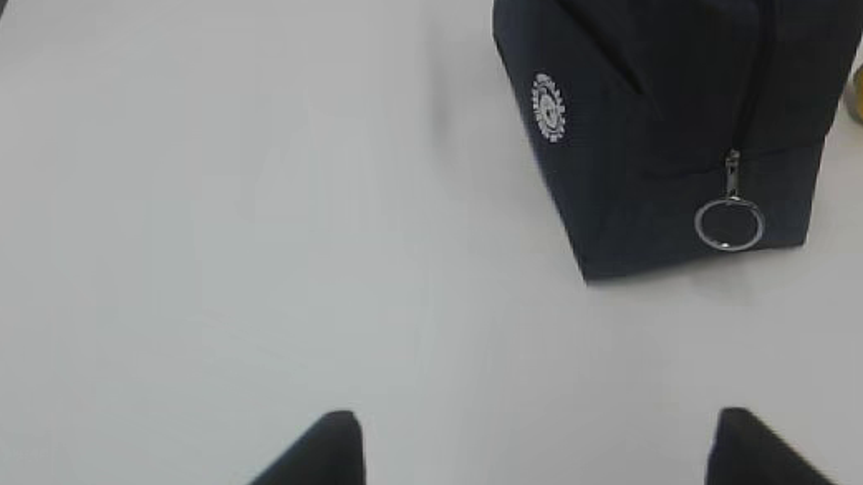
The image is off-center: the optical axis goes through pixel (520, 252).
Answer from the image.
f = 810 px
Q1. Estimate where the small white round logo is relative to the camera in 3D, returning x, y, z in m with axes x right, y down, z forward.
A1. 0.014, -0.077, 0.415

